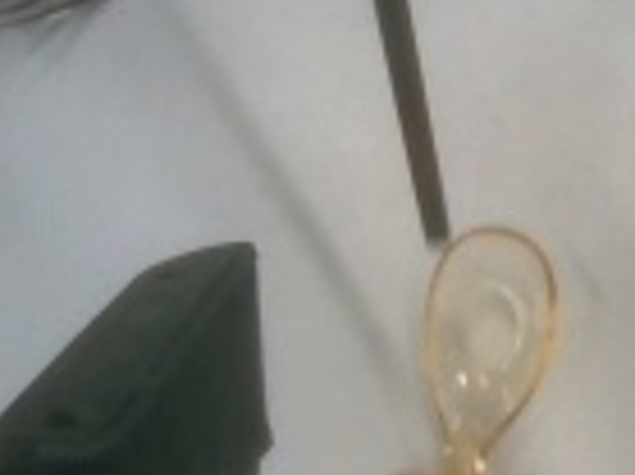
The range from the camera to the amber plastic spoon located at column 481, row 344 is 8.2 inches.
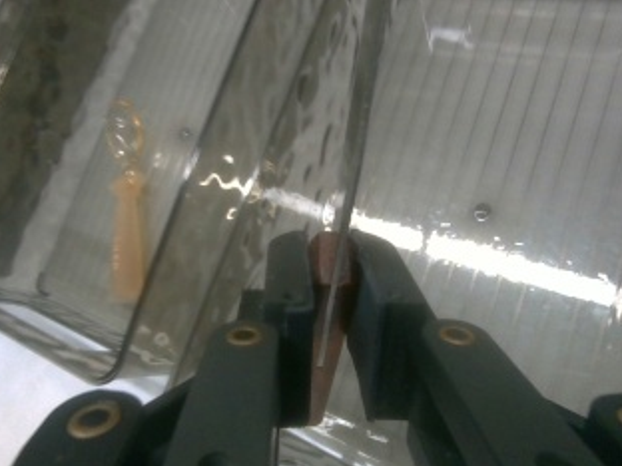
The range from the camera to point column 186, row 32 is 11.6 inches.
